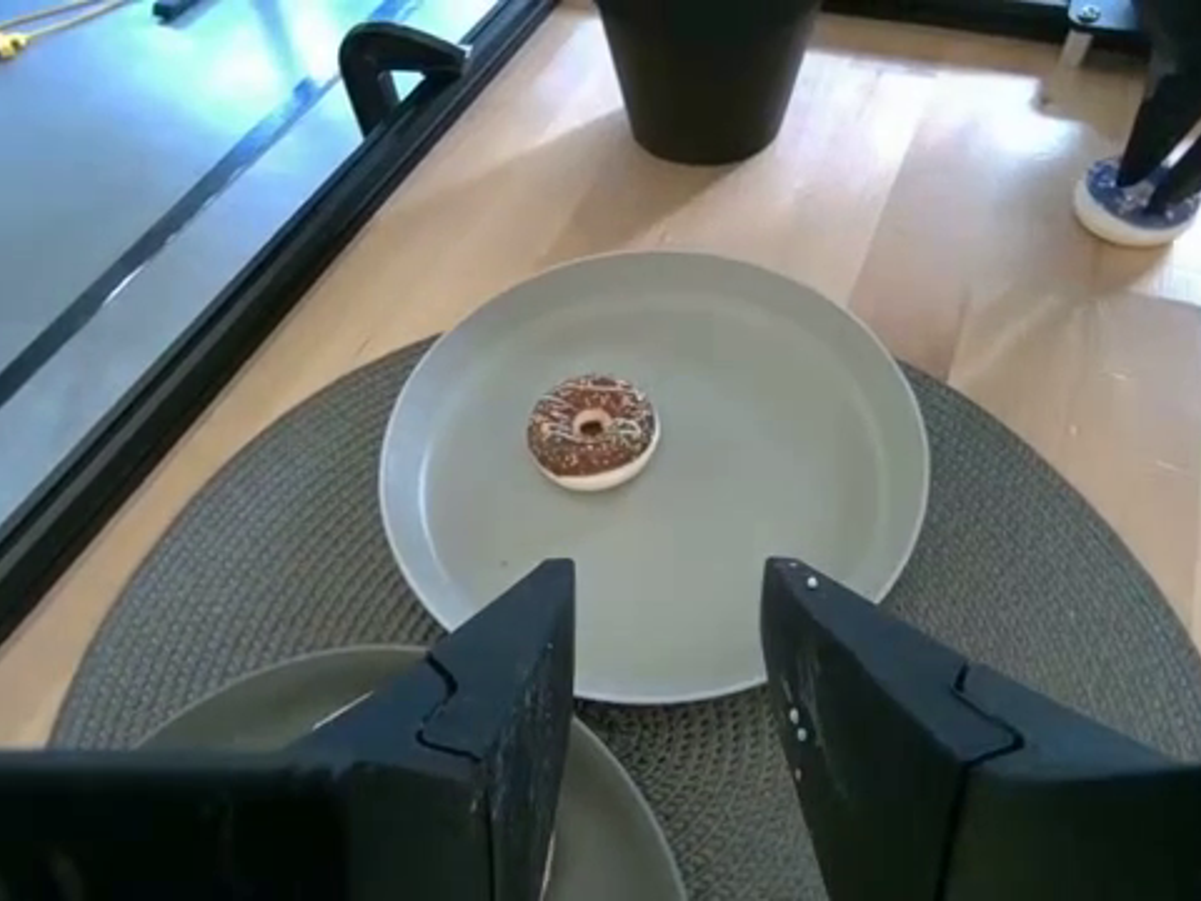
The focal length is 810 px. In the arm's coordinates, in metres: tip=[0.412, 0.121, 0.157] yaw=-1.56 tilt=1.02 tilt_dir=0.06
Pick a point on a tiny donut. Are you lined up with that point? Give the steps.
Tiny donut: pixel (596, 424)
Going straight down, the gripper lands at: (679, 861)
Error right in the image ~ -0.022 m
Error up in the image ~ 0.146 m
Image right, in the arm's axes = (cos(yaw), sin(yaw)) = (cos(-1.56), sin(-1.56)) = (0.011, -1.000)
Image up, in the arm's axes = (-sin(yaw), cos(yaw)) = (1.000, 0.011)
Move = error right * image right + error up * image up = -0.022 * (0.011, -1.000) + 0.146 * (1.000, 0.011) = (0.146, 0.024) m
Target = tip + move = (0.412, 0.121) + (0.146, 0.024) = (0.558, 0.145) m
Distance to move = sqrt(0.146**2 + 0.024**2) = 0.148 m
Lined up (within 0.02 m)? 0.148 >= 0.02, so no
